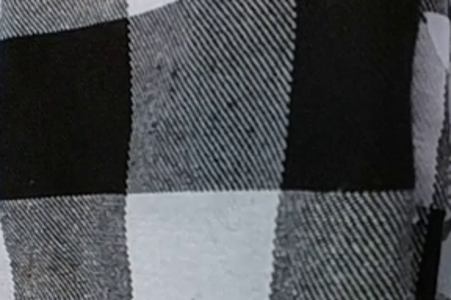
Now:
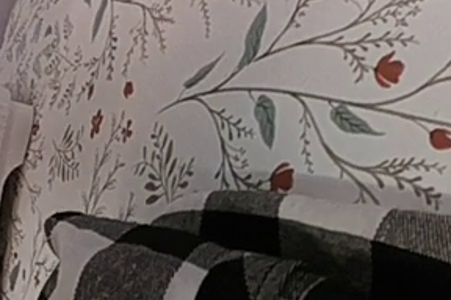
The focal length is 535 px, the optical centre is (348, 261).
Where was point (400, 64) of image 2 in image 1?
out of view
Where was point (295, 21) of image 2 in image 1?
out of view
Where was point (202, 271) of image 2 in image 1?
out of view
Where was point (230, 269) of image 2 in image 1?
out of view
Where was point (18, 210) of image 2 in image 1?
out of view
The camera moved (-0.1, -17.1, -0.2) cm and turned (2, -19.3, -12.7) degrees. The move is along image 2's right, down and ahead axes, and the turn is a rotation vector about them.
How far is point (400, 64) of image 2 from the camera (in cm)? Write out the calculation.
Same point in image 1: out of view, so can't triangulate
Estimated depth ≈ 15.6 cm
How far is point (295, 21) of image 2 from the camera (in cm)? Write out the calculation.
Same point in image 1: out of view, so can't triangulate
Estimated depth ≈ 18.7 cm
